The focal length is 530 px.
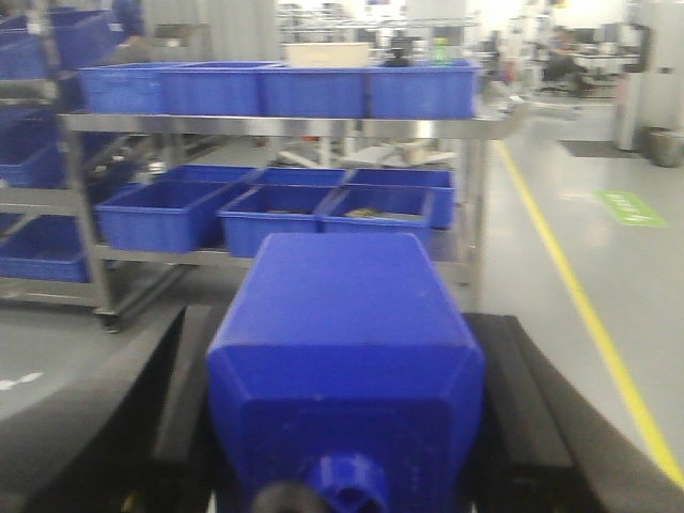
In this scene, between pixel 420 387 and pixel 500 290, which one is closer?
pixel 420 387

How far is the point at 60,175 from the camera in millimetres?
2072

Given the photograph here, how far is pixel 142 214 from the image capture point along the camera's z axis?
200.1 centimetres

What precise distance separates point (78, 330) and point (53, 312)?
0.775ft

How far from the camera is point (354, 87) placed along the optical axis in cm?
164.6

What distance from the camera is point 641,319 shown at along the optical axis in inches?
90.73

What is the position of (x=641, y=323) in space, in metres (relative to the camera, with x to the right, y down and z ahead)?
(1.314, 0.377, 2.265)

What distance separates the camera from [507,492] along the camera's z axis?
0.245ft

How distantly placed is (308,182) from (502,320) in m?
2.236

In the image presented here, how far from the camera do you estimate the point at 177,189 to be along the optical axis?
2.294 m

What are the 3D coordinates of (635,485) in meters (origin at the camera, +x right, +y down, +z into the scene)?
(0.037, 0.030, 0.064)

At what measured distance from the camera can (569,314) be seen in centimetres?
235.1

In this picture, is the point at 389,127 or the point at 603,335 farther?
the point at 603,335

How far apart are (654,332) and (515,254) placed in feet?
2.906

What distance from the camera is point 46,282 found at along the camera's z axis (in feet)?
7.302

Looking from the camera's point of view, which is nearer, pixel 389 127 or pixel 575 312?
pixel 389 127

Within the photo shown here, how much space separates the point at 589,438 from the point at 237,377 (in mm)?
51

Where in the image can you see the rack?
(278, 126)
